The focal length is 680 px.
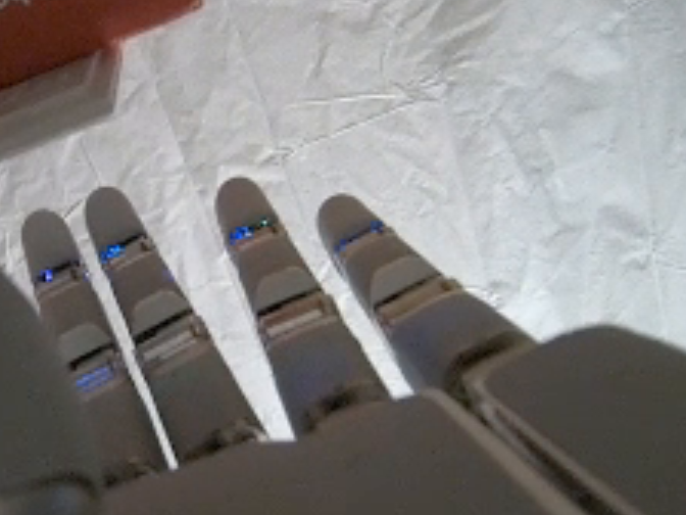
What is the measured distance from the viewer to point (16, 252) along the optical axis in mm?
893

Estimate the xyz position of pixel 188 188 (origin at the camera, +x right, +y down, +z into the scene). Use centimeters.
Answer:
(-20.9, -8.7, 91.5)

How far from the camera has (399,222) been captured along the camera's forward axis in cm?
99.5

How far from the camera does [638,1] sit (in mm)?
942

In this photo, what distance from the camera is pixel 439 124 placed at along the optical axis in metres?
0.95

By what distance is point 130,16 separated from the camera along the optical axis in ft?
0.51

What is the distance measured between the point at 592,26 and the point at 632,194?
21.4cm

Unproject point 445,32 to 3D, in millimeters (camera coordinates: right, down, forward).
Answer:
(105, -245, 908)

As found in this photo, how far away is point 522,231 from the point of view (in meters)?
1.03

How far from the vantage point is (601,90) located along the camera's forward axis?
0.97 meters

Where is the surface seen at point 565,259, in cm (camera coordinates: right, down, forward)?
(26.9, 0.4, 106.2)

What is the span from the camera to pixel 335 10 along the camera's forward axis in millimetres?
870

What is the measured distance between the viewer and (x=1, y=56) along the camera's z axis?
0.15 metres
